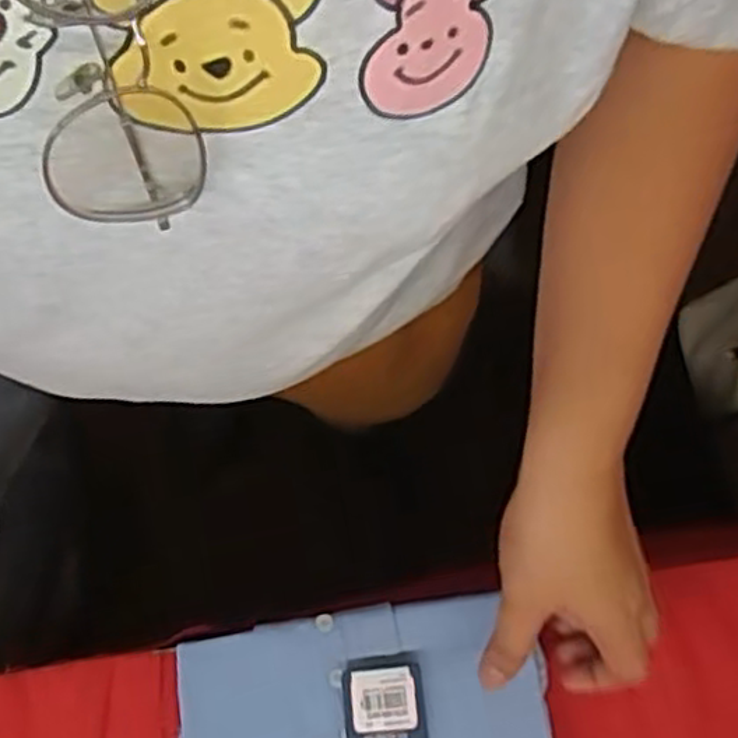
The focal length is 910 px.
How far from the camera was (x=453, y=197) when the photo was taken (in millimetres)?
296

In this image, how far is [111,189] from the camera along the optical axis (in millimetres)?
271

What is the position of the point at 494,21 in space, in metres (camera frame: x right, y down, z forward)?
(0.032, -0.093, 0.249)

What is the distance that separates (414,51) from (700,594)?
1.472ft

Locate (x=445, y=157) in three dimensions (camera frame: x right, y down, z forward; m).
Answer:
(0.022, -0.064, 0.277)

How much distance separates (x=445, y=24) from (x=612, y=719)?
17.80 inches

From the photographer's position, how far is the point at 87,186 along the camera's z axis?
268 mm

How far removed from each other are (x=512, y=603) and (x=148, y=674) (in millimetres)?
234

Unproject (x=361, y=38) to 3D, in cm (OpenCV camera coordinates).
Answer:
(-0.3, -8.5, 23.7)

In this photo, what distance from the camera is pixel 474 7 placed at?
0.241m

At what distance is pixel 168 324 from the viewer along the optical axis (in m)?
0.367

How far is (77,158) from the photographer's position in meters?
0.261

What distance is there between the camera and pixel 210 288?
0.333 metres

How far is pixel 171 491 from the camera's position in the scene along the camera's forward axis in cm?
133.5

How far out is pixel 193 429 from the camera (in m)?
1.397

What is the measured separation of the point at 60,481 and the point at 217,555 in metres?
0.270

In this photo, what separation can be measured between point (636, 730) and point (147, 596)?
83.7 centimetres

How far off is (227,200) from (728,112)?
240 millimetres
